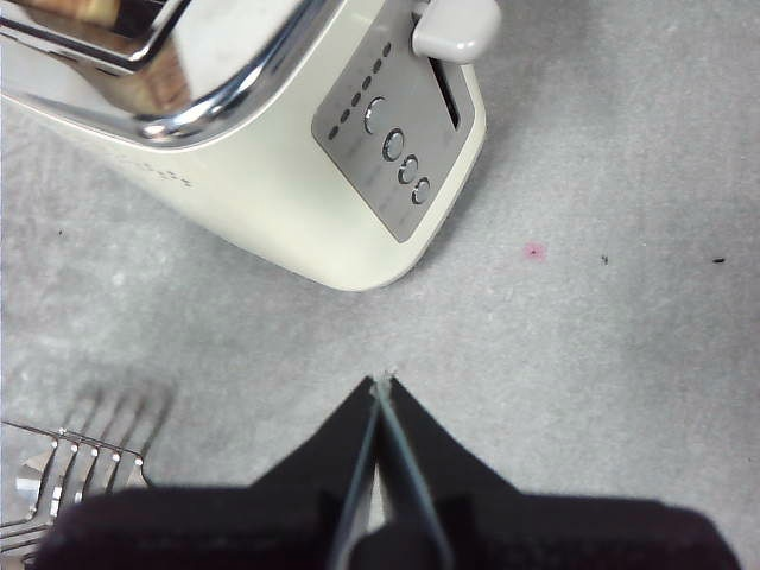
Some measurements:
**Question:** tell me up or down in the wrist image to point at the lever
**Answer:** up

**Question:** wrist cam: the rack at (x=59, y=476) above or below the jaws' center line, how far
[millimetres]
**Answer:** 184 millimetres down

**Question:** Say whether I should move up or down, in my camera's view, to point at the toaster.
**Answer:** up

**Question:** sideways move needed to align with the lever (millimetres)?
**Answer:** 24 millimetres to the right

